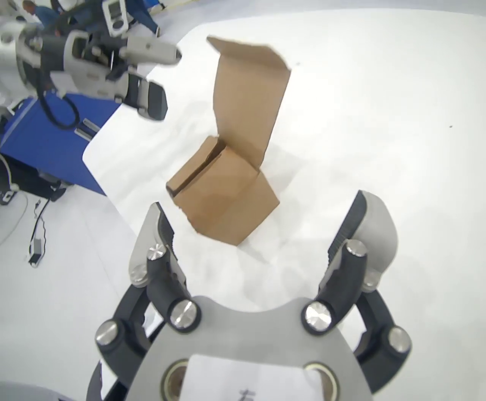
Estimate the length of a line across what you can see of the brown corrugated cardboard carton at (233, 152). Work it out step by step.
Actual span ≈ 16.2 cm
Edges: (210, 237), (263, 46)
Span in pixels = √((263 − 210)² + (237 − 46)²) = 198 px
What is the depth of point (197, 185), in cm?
16.8
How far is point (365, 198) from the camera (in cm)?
8.6
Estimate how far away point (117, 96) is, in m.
0.216
